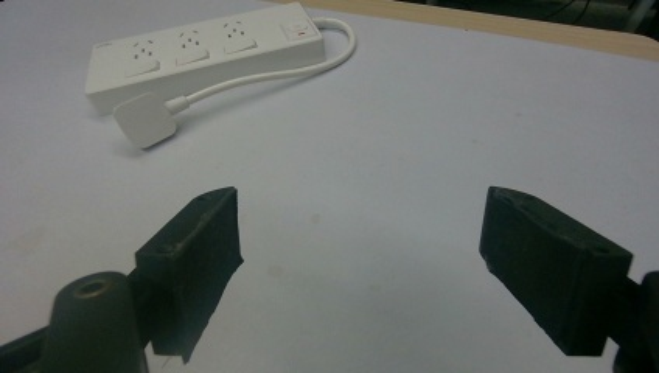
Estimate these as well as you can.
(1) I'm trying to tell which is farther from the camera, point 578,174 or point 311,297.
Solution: Point 578,174.
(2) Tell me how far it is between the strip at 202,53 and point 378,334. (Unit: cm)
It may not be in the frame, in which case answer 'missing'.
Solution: 27.4 cm.
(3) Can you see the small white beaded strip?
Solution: No.
